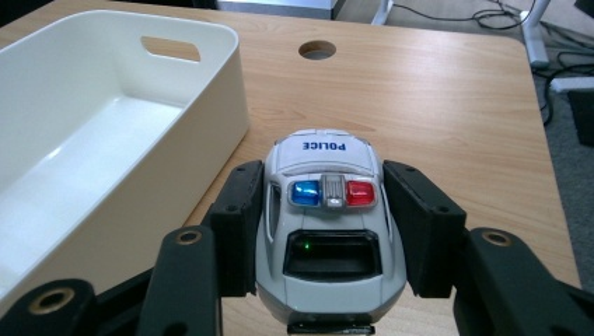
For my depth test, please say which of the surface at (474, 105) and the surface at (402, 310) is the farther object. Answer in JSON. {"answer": "surface at (474, 105)"}
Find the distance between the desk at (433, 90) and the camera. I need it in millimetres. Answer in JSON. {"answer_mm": 331}
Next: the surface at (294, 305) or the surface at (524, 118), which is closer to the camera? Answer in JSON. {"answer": "surface at (294, 305)"}
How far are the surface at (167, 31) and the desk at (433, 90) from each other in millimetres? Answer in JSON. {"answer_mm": 278}
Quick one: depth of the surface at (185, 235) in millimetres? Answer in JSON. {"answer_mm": 65}
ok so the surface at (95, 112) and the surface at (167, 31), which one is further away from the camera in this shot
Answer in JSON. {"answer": "surface at (95, 112)"}
